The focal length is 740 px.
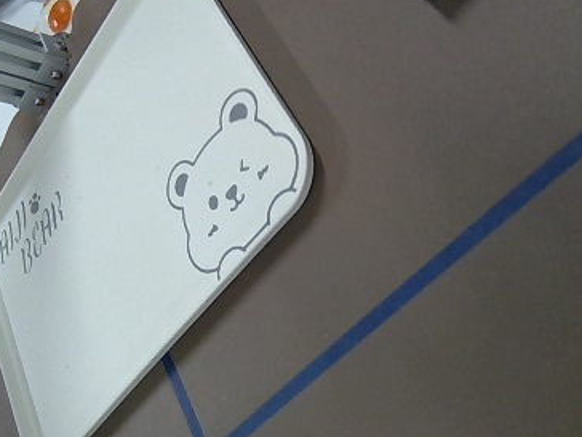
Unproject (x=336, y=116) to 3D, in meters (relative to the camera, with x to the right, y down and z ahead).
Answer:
(0.027, -0.060, 0.440)

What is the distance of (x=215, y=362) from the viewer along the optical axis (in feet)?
1.584

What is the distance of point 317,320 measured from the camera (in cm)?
42.9

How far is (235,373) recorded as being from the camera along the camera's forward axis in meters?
0.469

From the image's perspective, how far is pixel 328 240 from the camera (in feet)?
1.416

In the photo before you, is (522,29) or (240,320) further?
(240,320)

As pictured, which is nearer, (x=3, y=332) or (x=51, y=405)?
(x=51, y=405)

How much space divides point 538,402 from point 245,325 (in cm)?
19.4

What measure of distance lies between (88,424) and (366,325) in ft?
0.888

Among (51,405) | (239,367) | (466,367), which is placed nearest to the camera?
(466,367)

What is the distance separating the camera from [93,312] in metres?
0.582

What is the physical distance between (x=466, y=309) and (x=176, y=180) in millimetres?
246

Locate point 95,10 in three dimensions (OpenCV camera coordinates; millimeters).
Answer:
(-165, -175, 624)

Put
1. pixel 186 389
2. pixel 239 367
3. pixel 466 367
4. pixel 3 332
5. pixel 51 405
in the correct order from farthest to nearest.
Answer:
pixel 3 332 > pixel 51 405 > pixel 186 389 > pixel 239 367 > pixel 466 367

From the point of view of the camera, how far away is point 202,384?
1.602 feet

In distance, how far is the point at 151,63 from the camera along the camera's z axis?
57.1cm

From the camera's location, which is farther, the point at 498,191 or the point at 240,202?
the point at 240,202

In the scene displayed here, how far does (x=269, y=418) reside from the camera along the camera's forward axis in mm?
445

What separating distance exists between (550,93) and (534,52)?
2.3 centimetres

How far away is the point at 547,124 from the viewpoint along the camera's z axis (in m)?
0.353

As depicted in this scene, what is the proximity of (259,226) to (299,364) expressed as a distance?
91 millimetres

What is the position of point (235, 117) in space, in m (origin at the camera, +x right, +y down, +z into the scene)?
(-0.037, -0.067, 0.497)

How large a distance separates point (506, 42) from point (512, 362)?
156mm
